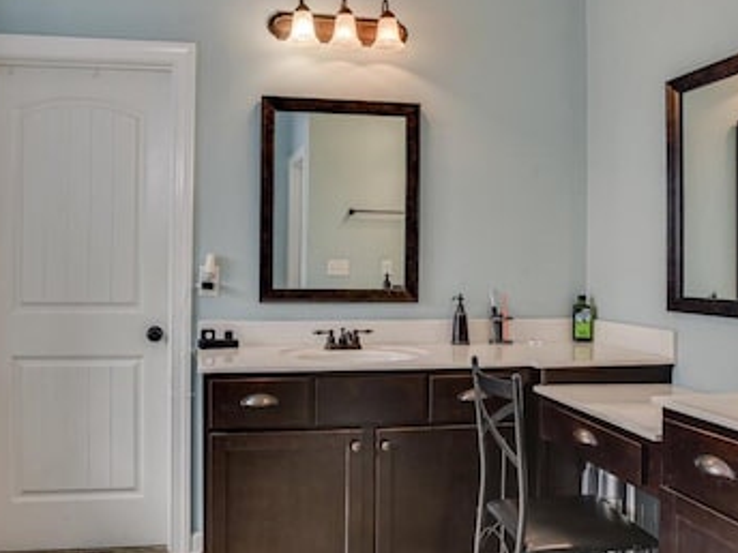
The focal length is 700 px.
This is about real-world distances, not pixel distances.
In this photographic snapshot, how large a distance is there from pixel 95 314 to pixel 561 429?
1.87 meters

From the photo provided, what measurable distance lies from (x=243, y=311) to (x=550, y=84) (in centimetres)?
170

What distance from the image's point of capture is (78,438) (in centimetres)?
287

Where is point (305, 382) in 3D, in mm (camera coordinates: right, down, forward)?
(-221, 361, 2401)

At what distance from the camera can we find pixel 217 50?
9.39ft

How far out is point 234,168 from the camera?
289cm

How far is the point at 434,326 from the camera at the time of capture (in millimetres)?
3077

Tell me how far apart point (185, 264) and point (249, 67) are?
867mm

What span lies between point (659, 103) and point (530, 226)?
72 cm

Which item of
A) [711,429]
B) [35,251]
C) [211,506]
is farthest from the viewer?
[35,251]

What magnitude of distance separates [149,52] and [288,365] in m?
1.41

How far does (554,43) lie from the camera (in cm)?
320

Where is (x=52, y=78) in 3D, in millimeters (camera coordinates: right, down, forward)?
(-1311, -821, 2797)

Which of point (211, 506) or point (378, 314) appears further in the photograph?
point (378, 314)

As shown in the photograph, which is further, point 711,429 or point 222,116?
point 222,116

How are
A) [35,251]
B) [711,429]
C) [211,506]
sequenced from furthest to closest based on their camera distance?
[35,251], [211,506], [711,429]

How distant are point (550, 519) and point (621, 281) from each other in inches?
47.7

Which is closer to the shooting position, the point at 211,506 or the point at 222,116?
the point at 211,506

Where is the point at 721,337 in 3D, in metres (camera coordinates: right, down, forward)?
(1.18, 0.20, 2.47)

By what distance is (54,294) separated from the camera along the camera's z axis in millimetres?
2824

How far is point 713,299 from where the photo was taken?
2.48 meters

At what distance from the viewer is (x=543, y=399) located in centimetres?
254

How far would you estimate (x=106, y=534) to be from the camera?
9.54ft
